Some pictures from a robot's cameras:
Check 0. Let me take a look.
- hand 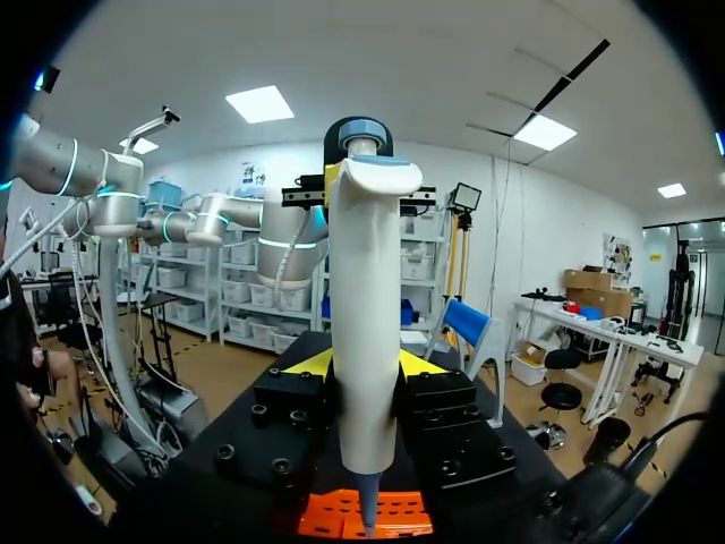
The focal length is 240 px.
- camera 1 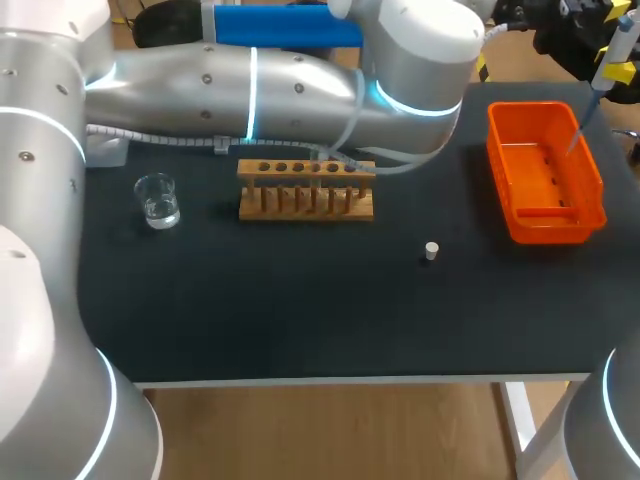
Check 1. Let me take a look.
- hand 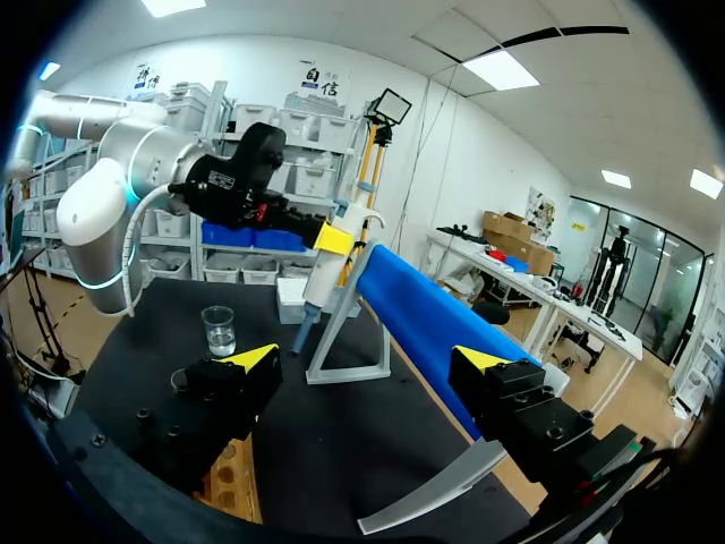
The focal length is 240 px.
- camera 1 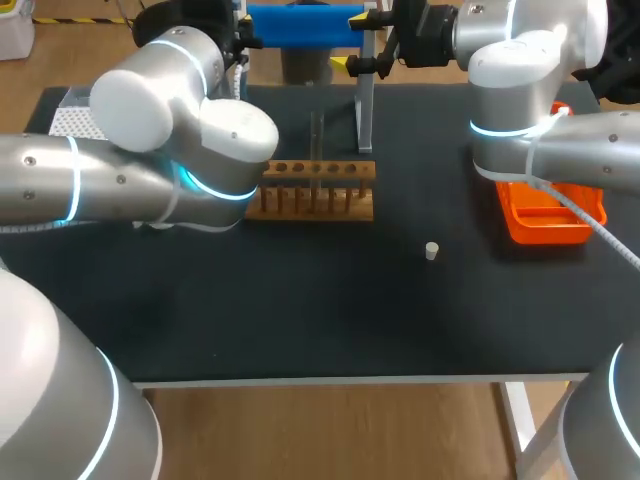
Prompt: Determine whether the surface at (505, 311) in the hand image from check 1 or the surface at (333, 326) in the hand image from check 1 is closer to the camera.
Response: The surface at (333, 326) in the hand image from check 1.

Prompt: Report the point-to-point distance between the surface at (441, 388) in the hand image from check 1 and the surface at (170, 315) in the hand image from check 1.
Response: About 2.0 feet.

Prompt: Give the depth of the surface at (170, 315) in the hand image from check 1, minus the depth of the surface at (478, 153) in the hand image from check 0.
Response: -7.3 feet.

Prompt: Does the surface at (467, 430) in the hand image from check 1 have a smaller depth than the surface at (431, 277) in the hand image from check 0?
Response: Yes.

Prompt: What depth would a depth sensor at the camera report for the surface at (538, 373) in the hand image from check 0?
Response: About 5.6 feet.

